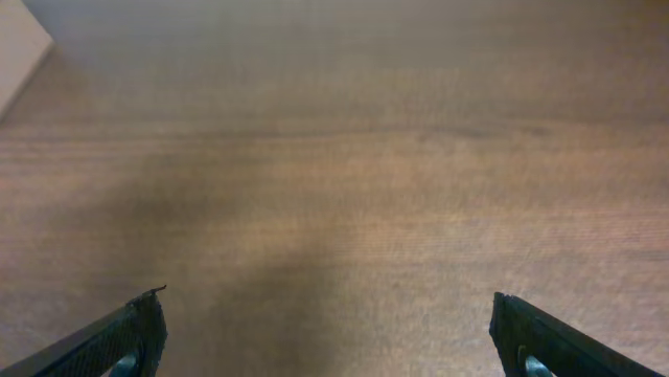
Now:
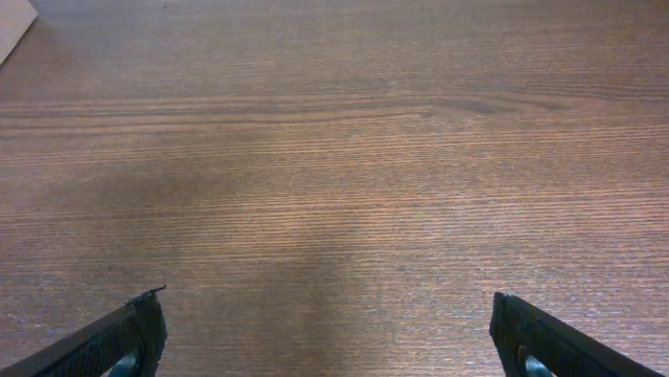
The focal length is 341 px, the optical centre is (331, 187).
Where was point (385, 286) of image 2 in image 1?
[381, 302]
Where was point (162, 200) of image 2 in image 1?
[170, 220]
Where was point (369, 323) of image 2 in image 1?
[365, 337]
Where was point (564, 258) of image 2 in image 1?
[549, 275]
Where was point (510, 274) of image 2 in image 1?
[498, 291]
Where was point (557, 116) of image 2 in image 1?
[543, 140]
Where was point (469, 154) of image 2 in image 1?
[460, 176]
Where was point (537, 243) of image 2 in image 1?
[524, 261]
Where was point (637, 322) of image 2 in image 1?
[617, 335]
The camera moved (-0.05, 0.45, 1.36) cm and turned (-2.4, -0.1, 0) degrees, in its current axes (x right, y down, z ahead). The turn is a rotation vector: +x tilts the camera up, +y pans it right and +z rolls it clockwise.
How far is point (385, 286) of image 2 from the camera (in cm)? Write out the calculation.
Match in image 1: (381, 302)
Lens distortion: small
Corrected for the turn = (381, 302) rotated by (2.4, 0.1, 0) degrees = (381, 286)
Disparity in x = 381 - 385 = -4 px, too small to triangulate
Depth ≈ 18.6 cm
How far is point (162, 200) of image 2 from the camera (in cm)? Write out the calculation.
Match in image 1: (170, 220)
Lens distortion: small
Corrected for the turn = (170, 220) rotated by (2.4, 0.1, 0) degrees = (171, 206)
Disparity in x = 171 - 162 = 9 px, too small to triangulate
Depth ≈ 21.9 cm
